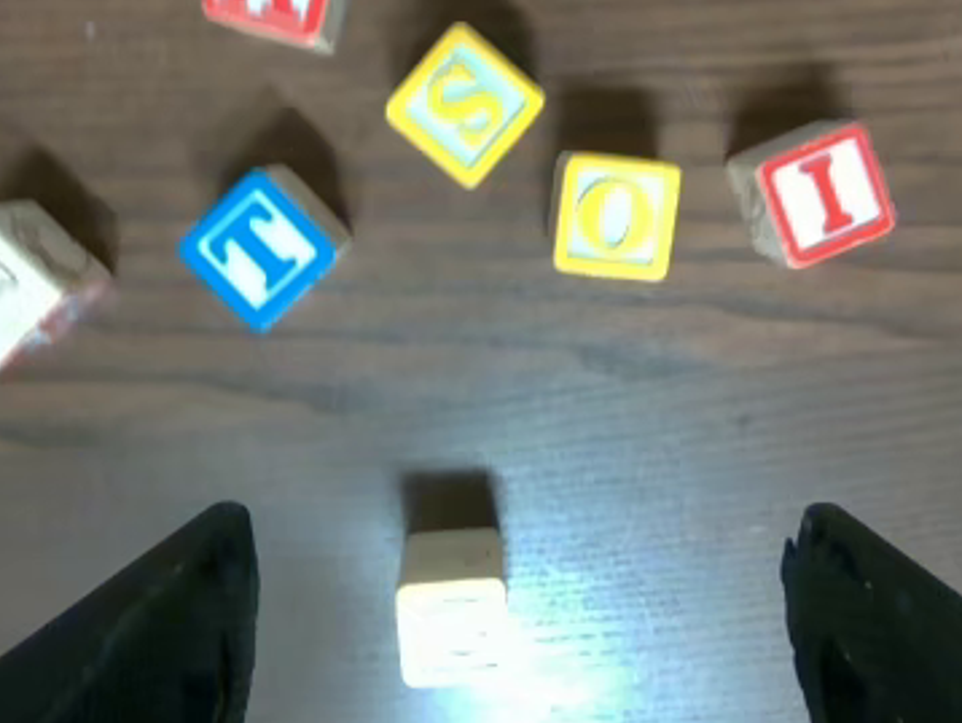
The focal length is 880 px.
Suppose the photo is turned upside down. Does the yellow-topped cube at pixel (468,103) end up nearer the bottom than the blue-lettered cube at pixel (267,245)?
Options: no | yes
yes

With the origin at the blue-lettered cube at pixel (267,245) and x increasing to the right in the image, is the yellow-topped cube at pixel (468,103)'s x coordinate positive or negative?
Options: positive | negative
positive

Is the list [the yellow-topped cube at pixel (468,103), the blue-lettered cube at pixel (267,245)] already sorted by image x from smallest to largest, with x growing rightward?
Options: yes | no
no

